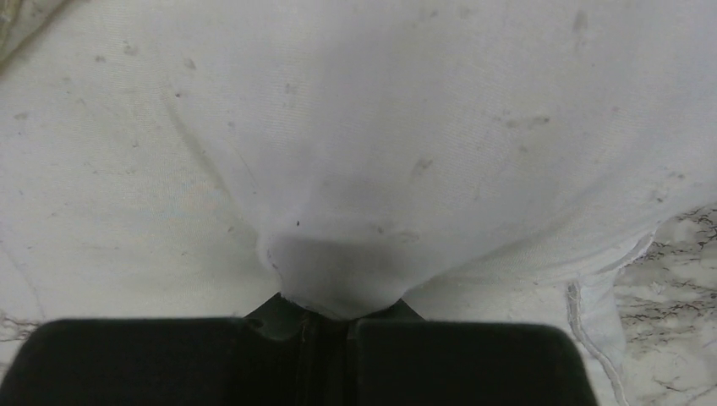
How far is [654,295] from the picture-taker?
10.70 inches

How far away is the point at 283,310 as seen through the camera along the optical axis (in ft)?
0.274

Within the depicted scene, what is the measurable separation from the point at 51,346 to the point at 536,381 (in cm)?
4.2

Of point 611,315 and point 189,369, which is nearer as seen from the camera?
point 189,369

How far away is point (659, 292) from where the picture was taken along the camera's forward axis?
27.1cm

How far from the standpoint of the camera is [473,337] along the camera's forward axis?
3.3 cm

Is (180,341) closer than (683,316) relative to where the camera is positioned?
Yes

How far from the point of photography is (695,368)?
285 millimetres

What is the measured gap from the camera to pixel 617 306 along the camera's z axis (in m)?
0.274

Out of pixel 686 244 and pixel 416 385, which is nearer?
pixel 416 385

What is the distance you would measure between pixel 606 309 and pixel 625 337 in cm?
3.5

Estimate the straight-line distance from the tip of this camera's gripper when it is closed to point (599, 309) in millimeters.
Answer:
223

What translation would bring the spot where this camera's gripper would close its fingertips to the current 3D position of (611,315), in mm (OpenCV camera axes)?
(194, 62, 122)

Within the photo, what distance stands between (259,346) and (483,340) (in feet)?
0.076

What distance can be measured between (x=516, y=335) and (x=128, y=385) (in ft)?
0.110

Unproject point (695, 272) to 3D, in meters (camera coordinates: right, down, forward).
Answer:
(0.246, 0.048, 0.267)

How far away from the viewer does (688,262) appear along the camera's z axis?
266 mm

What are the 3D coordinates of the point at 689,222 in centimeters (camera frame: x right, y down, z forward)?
(23.4, 1.1, 25.9)

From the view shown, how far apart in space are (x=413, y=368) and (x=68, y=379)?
0.029 m

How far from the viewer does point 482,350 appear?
3.2 centimetres

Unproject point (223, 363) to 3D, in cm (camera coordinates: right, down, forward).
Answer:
(-1.2, 1.3, 3.1)

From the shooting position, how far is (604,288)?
264 millimetres

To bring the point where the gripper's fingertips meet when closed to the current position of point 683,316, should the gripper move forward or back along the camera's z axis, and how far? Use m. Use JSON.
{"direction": "forward", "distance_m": 0.126}
